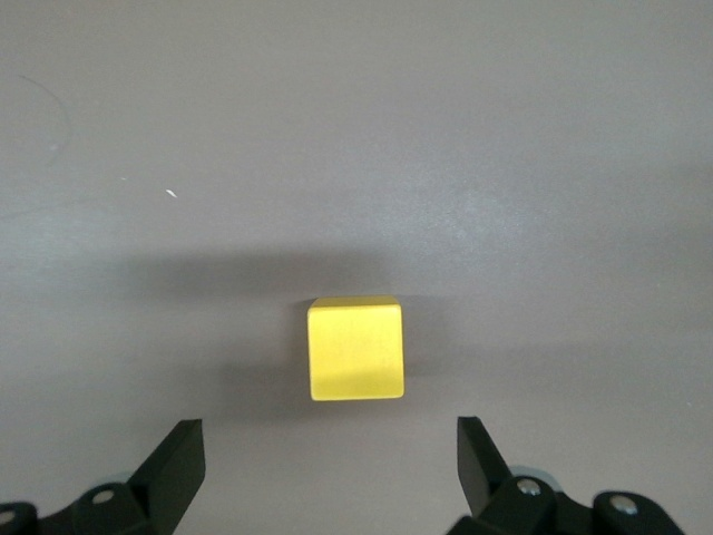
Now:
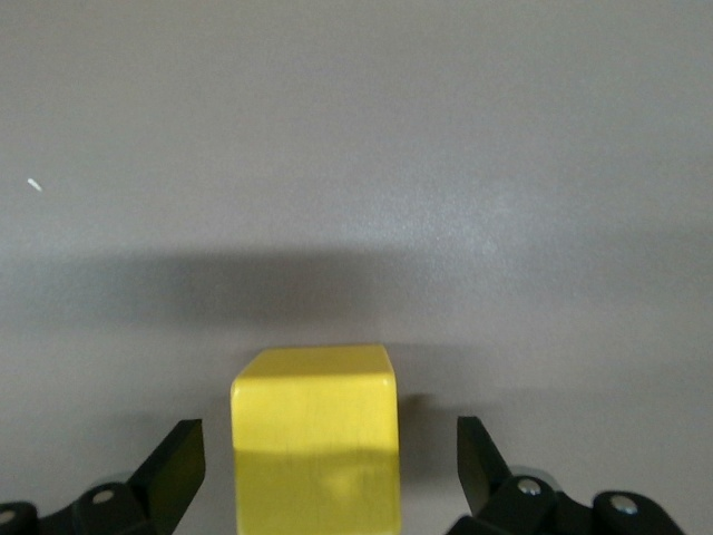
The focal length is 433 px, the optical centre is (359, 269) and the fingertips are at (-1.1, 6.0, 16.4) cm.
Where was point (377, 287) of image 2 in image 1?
[388, 259]
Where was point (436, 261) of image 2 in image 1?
[427, 242]
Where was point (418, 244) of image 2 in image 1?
[416, 231]
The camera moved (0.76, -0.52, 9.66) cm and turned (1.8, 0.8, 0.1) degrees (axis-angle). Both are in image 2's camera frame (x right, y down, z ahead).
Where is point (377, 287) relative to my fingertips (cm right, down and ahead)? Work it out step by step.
Match in image 1: (388, 259)
Lens distortion: small, but there's too little parallax to triangulate reliably
Depth ≈ 17.3 cm
Right of the camera = (x - centre x) * depth / focal length = (377 - 359) * 17.3 / 433 = 0.7 cm
Down from the camera = (y - centre y) * depth / focal length = (287 - 269) * 17.3 / 433 = 0.7 cm
Offset = (right, down, depth) - fingertips = (0.7, 0.7, 17.3) - (-1.1, 6.0, 16.4) = (1.8, -5.3, 0.9) cm
Between the fingers? no
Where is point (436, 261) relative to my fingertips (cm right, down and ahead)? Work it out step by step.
Match in image 1: (427, 242)
Lens distortion: small
Corrected for the turn = (427, 242) rotated by (-1.8, -0.8, -0.1) degrees = (421, 256)
Parallax in x = 421 - 436 = -15 px
Pixels from centre = 421 - 359 = 62 px
Depth = (focal length * move right - pixels from centre * move ahead) / parallax = (433 * 0.76 - 62 * 9.66) / (-15) = (329.08 - 598.92) / (-15) = -269.84 / (-15) = 18.0 cm
Right of the camera = (x - centre x) * depth / focal length = (436 - 359) * 18.0 / 433 = 3.2 cm
Down from the camera = (y - centre y) * depth / focal length = (261 - 269) * 18.0 / 433 = -0.3 cm
Offset = (right, down, depth) - fingertips = (3.2, -0.3, 18.0) - (-1.1, 6.0, 16.4) = (4.3, -6.3, 1.6) cm
Between the fingers? no
